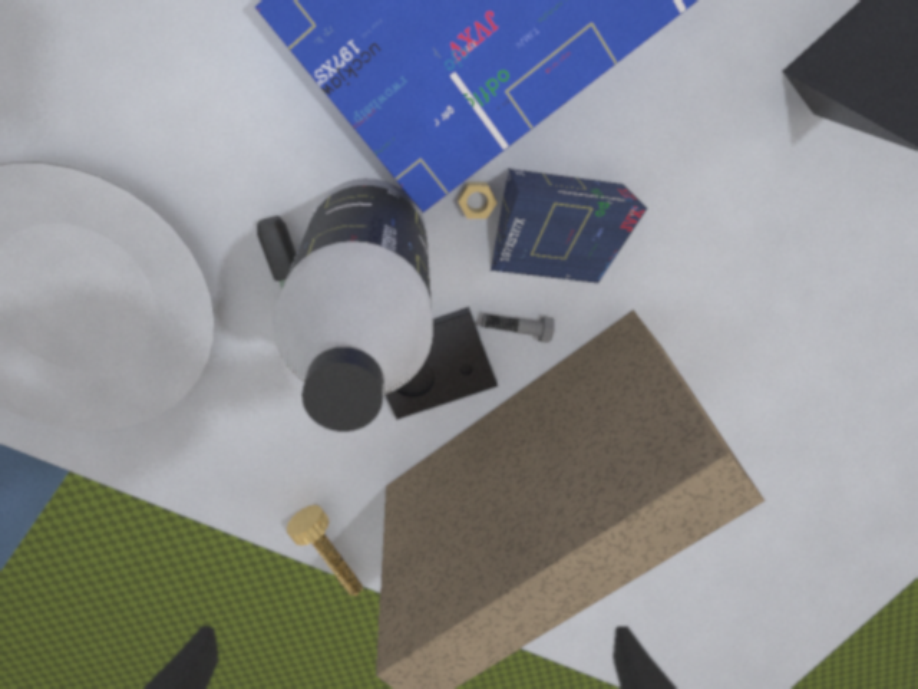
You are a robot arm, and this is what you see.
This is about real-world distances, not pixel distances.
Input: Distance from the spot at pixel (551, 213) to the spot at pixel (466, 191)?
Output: 54 mm
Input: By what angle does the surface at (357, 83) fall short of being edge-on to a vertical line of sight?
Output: 90 deg
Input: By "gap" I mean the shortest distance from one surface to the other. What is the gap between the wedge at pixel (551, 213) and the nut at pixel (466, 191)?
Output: 5 mm
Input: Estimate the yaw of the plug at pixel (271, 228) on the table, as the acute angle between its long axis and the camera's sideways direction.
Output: 77 deg
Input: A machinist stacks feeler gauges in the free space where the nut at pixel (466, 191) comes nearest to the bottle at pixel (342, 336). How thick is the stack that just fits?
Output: 23 mm
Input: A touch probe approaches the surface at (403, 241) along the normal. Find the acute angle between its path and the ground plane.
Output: 0 deg
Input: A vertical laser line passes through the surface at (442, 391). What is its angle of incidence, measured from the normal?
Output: 0 deg
